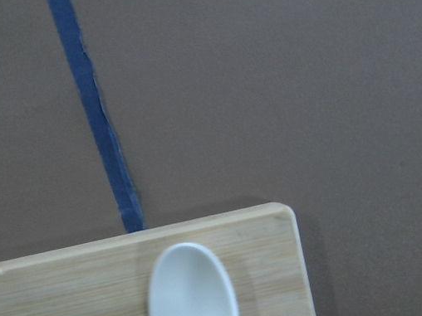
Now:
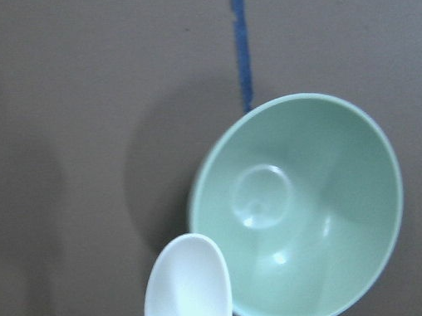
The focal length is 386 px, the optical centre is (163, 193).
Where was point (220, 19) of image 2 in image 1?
out of view
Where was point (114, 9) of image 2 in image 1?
out of view
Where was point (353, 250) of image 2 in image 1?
out of view
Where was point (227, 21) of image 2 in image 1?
out of view
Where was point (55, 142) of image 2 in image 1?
out of view
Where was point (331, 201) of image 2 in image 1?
out of view
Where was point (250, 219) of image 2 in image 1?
out of view
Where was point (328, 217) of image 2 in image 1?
out of view
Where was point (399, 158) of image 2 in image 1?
out of view
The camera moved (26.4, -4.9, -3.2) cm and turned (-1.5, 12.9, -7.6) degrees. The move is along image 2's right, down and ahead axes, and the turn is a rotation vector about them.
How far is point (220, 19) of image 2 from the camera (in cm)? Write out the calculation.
Match in image 1: out of view, so can't triangulate
Depth ≈ 26.1 cm
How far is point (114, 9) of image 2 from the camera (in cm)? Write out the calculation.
Match in image 1: out of view, so can't triangulate
Depth ≈ 24.5 cm
